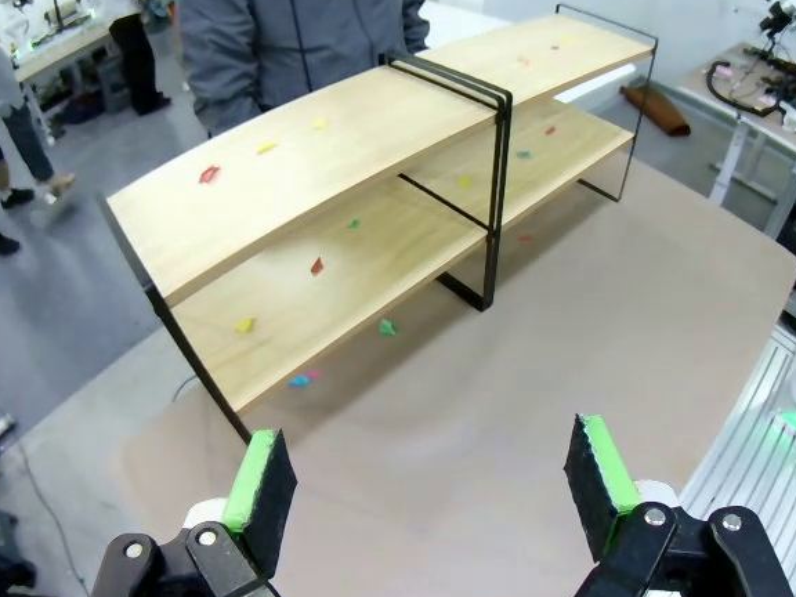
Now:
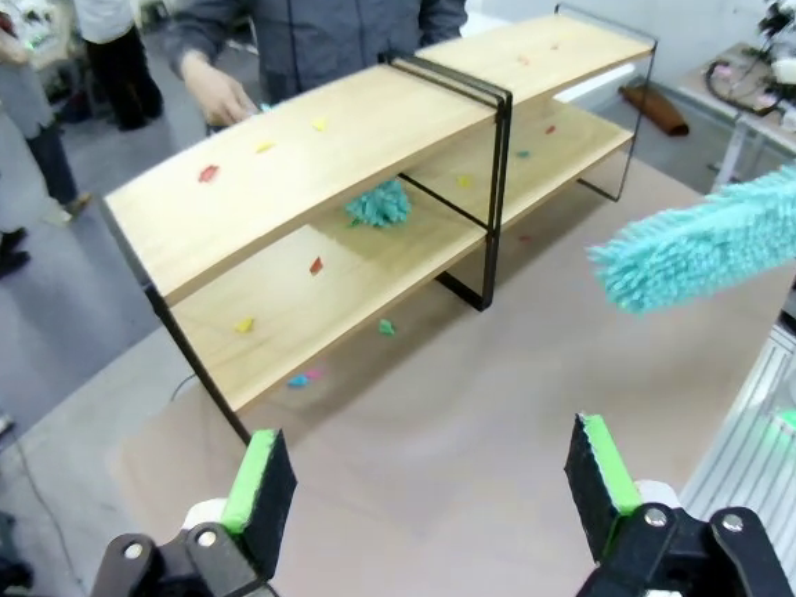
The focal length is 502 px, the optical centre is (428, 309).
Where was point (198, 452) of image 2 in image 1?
[199, 452]
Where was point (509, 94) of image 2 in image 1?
[509, 95]
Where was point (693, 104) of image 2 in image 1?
[694, 104]
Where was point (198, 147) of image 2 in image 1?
[199, 148]
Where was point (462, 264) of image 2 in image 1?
[462, 265]
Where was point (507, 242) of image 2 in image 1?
[508, 242]
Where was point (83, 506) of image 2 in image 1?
[84, 506]
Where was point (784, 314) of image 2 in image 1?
[786, 314]
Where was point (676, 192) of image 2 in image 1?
[677, 193]
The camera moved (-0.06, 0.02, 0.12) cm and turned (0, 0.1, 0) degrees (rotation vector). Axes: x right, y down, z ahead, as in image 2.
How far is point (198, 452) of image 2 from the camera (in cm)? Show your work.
Same point in image 1: (199, 452)
Lens distortion: too large to triangulate
Estimated depth ≈ 62.4 cm
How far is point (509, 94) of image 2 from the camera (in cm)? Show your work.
Same point in image 1: (509, 95)
Lens distortion: too large to triangulate
Estimated depth ≈ 51.1 cm
